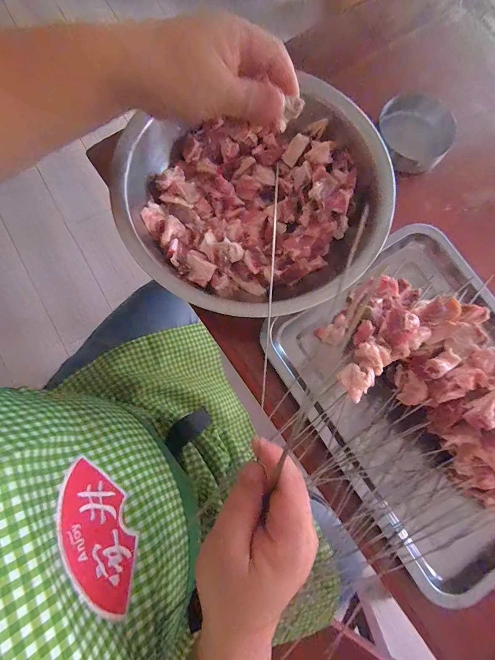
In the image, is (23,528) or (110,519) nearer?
(23,528)

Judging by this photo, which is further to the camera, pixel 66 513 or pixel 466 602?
pixel 466 602

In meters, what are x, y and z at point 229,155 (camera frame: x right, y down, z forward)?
(-0.022, -0.208, 0.381)

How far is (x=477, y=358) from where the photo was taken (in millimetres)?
301

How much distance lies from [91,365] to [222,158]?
37.2cm

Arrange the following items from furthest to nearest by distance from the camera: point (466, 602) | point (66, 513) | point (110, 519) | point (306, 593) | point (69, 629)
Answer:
point (306, 593), point (466, 602), point (110, 519), point (66, 513), point (69, 629)

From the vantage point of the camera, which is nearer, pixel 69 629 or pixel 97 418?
pixel 69 629

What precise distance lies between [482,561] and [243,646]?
267 mm

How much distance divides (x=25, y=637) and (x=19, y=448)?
0.351ft

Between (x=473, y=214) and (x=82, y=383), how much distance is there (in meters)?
0.605

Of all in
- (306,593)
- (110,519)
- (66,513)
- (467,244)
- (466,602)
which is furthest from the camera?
(306,593)

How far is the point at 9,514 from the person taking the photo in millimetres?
197

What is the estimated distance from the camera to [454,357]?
30.6 centimetres

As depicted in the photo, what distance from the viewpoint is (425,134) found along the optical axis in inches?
16.87

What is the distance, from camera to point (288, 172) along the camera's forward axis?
38.6 centimetres

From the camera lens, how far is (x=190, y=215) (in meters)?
0.364

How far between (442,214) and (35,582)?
53.7 centimetres

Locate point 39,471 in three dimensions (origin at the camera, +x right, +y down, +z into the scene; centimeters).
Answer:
(-15.5, 10.6, 23.8)

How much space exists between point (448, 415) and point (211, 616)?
258 millimetres

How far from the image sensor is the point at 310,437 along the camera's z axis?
33.4cm

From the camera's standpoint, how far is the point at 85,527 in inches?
9.83

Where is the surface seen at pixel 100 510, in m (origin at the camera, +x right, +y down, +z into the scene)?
(-0.122, 0.150, 0.265)

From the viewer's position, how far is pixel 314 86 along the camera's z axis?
34.9 centimetres
